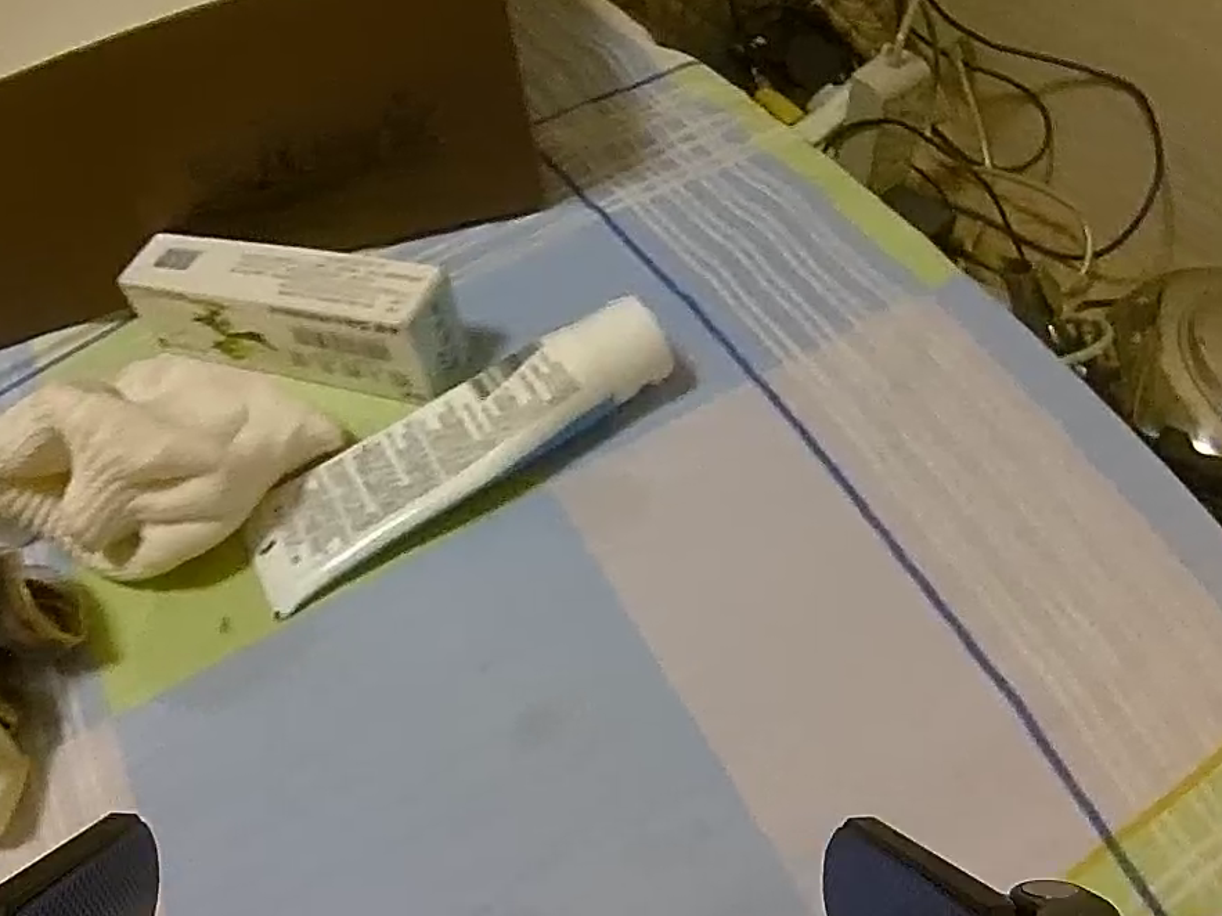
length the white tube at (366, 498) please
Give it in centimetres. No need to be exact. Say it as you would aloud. Fourteen centimetres
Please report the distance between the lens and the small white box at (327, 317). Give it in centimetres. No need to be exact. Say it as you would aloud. Thirty-two centimetres
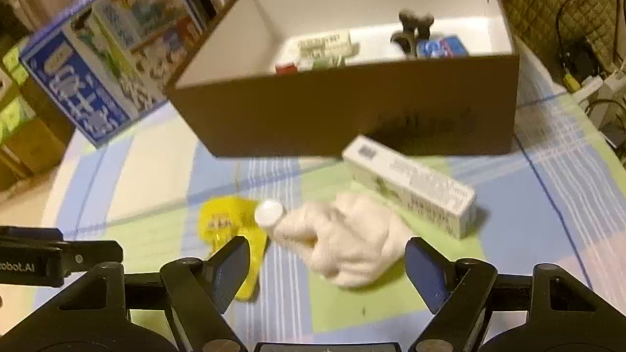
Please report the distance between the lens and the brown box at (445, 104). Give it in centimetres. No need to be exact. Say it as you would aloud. Twenty-nine centimetres
